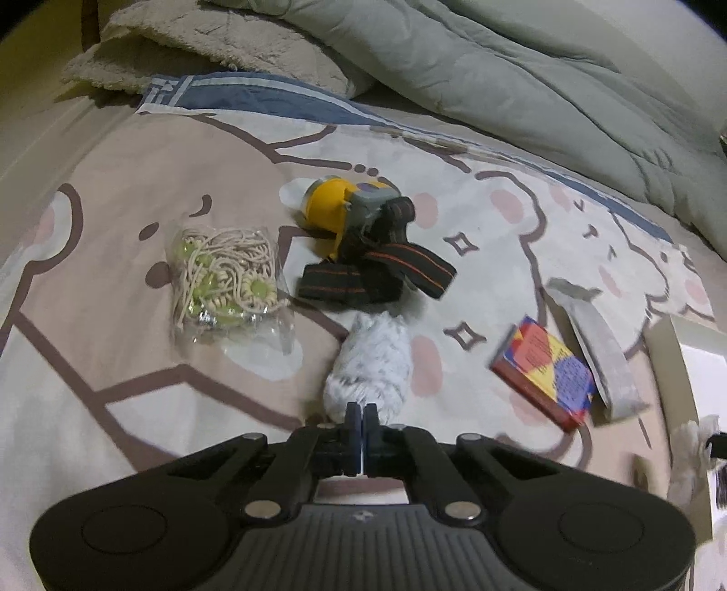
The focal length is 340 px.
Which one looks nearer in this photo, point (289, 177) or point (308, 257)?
point (308, 257)

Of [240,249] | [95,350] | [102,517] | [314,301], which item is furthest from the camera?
[314,301]

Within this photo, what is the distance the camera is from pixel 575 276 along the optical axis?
331 millimetres

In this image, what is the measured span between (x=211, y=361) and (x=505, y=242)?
11.82 inches

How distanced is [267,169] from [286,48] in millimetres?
232

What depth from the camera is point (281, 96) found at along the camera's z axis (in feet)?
1.17

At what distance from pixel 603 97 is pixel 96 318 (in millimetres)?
937

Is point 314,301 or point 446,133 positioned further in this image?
point 446,133

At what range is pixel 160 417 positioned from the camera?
0.17 m

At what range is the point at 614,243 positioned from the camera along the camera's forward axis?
379mm

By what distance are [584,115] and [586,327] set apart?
21.06 inches

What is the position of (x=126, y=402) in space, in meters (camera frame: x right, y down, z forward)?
(-0.145, 0.044, 0.168)

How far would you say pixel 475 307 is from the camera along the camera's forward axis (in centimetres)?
28.5

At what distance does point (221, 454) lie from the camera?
0.279 feet

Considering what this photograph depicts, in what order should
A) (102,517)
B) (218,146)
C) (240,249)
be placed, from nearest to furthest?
(102,517)
(240,249)
(218,146)

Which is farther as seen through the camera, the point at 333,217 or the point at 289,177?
the point at 289,177

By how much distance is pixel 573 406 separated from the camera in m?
0.23

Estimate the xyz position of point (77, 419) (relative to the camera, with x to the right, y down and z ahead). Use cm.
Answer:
(-17.8, 5.5, 15.0)

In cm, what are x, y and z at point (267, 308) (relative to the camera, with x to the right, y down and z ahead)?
(-6.3, -1.6, 22.1)

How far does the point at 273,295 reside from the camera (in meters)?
0.23

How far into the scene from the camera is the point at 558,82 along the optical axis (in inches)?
18.12

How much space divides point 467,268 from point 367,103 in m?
0.40

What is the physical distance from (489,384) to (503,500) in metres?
0.19
